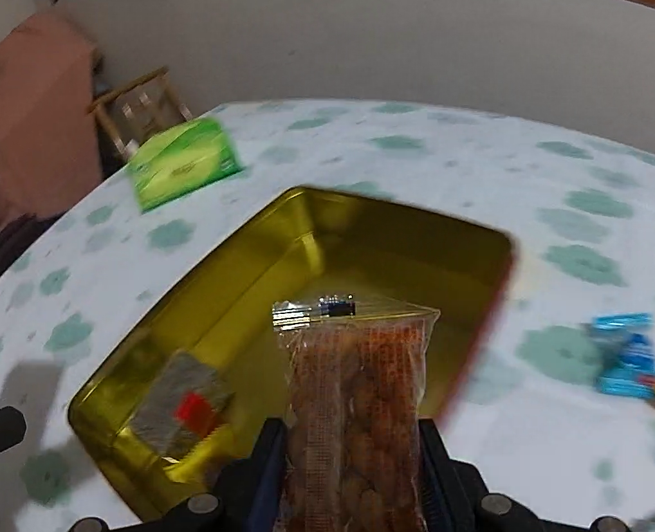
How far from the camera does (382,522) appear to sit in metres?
0.085

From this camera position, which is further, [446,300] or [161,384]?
[446,300]

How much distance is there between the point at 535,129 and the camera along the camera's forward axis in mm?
442

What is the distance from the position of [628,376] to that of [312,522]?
0.192m

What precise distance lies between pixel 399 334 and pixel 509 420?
0.378 feet

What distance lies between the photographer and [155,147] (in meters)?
0.440

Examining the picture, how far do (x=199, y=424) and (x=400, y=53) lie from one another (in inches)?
47.84

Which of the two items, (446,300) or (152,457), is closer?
(152,457)

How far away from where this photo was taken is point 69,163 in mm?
1729

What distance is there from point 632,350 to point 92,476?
0.340 meters

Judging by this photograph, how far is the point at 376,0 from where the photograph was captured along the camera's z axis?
1.019 metres

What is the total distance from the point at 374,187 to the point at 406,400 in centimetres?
29.9

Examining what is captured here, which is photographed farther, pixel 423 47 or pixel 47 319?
pixel 423 47

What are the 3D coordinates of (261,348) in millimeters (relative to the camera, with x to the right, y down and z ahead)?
(-44, 54, 255)

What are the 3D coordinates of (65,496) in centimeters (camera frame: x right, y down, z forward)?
(-17.9, 14.4, 18.7)

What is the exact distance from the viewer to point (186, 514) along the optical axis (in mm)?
66

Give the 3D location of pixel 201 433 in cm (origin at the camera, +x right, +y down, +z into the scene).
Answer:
(-7.3, 9.2, 20.1)

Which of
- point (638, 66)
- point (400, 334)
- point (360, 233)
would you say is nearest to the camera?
point (400, 334)

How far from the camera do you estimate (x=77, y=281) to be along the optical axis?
0.373 metres

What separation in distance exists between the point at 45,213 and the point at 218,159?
1871 mm

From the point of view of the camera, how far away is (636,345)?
0.170 metres

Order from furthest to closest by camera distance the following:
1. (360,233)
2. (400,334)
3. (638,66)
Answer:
(638,66), (360,233), (400,334)

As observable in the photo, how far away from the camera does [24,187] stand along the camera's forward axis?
5.149ft
